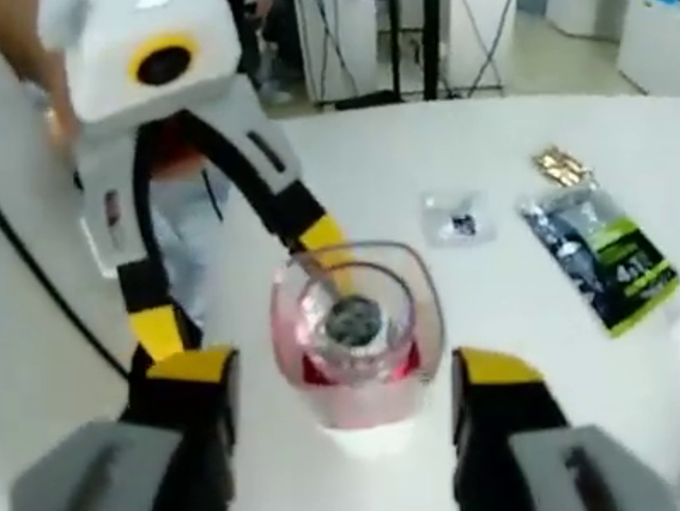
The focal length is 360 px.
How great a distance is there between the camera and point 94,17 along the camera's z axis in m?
0.078

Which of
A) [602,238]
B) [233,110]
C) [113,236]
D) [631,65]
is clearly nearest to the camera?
[113,236]

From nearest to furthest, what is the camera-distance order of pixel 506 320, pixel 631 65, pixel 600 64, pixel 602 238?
pixel 506 320 → pixel 602 238 → pixel 631 65 → pixel 600 64

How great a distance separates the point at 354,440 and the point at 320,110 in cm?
189.6

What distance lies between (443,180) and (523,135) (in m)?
0.142

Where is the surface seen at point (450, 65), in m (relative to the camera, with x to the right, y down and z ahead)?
(0.647, -1.076, 1.789)

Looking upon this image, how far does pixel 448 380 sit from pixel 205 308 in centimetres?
19.4

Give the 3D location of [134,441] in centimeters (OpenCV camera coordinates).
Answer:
(-4.4, 4.4, 6.2)

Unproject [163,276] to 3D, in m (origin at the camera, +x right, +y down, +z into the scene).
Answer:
(-0.075, 0.011, 0.141)

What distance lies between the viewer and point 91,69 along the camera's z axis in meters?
0.088

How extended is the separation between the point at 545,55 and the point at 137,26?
3219 millimetres

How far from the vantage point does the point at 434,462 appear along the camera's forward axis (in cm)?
19.2

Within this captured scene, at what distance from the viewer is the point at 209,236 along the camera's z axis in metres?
0.330

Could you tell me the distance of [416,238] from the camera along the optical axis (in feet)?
0.995

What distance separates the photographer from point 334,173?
0.369 m

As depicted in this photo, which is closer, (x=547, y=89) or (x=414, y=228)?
(x=414, y=228)

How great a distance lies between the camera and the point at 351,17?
148.0 cm

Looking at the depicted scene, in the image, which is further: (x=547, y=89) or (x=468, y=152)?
(x=547, y=89)

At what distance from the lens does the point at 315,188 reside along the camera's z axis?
355 mm

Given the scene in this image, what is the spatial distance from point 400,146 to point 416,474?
0.328 metres

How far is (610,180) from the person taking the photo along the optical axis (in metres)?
0.317

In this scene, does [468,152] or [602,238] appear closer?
[602,238]

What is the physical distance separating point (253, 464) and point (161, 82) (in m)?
0.221
